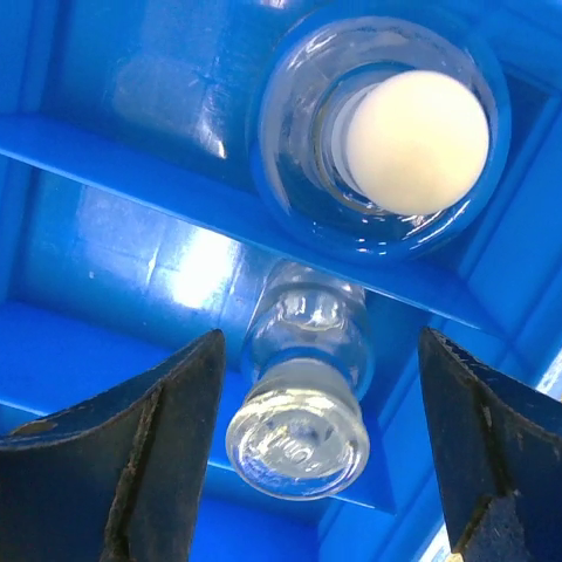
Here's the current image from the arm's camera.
the blue tray at pixel (110,234) forward offset from the gripper tips along the gripper's pointing direction: 0.057 m
the blue tray at pixel (110,234) left-right relation to gripper: left
